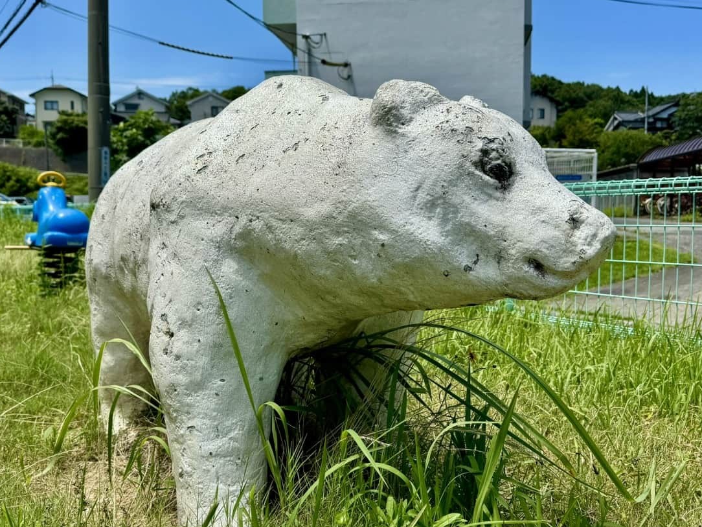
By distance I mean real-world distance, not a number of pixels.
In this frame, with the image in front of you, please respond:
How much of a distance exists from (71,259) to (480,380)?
4.21 metres

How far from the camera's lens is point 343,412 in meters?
2.28

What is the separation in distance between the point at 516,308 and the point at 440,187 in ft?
11.0

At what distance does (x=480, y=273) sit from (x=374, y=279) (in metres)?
0.26

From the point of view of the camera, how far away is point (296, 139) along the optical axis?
182 centimetres

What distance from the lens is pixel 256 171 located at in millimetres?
1823

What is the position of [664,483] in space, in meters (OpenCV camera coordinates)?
(0.98, 0.69, 2.20)

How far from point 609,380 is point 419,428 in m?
1.52

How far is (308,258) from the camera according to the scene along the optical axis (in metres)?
1.76

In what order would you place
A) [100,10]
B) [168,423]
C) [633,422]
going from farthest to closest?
[100,10] > [633,422] > [168,423]

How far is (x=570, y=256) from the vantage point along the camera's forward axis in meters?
1.54

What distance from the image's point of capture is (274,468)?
175cm

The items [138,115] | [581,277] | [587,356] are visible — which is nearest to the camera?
[581,277]

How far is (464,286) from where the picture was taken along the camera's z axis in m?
1.65

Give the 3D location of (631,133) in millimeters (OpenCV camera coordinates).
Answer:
(17265, -7983, 43565)

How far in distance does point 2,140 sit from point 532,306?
59.2 m

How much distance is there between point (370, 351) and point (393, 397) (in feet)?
0.71

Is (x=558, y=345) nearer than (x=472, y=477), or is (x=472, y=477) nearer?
(x=472, y=477)

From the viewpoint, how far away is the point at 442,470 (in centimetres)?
214

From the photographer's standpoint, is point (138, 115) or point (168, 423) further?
point (138, 115)

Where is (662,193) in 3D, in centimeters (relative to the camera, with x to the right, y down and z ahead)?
(199, -45, 451)

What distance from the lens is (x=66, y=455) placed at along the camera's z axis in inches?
106

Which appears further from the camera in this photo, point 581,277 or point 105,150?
point 105,150
